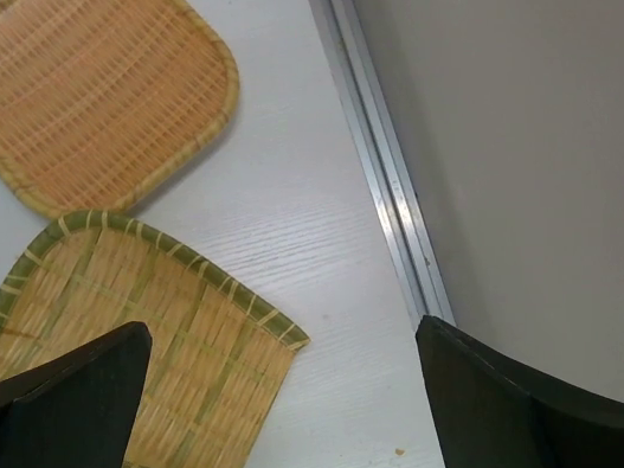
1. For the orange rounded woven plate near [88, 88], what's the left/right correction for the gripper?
In the left-right direction, the orange rounded woven plate near [88, 88] is displaced from the claw by 6.4 in left.
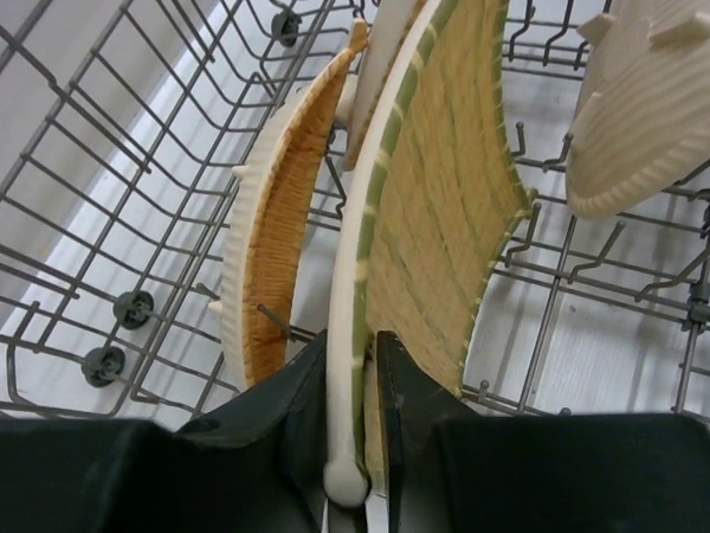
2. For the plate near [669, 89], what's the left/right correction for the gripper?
In the left-right direction, the plate near [669, 89] is displaced from the claw by 5.9 in right.
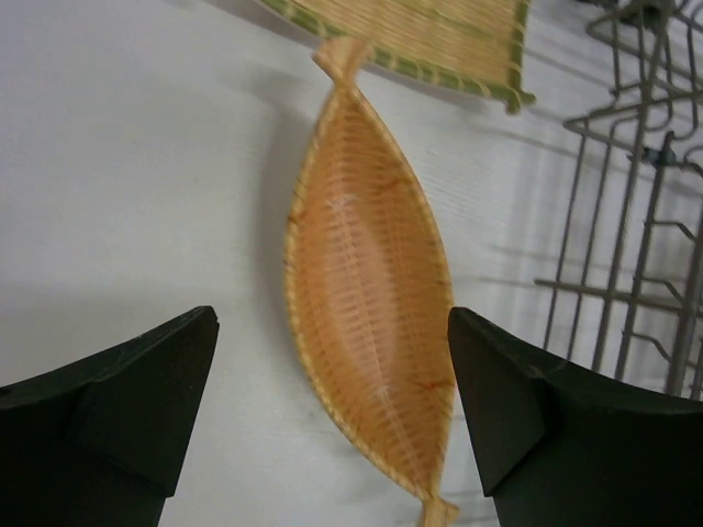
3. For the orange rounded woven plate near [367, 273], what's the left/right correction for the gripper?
In the left-right direction, the orange rounded woven plate near [367, 273] is displaced from the claw by 0.6 in right.
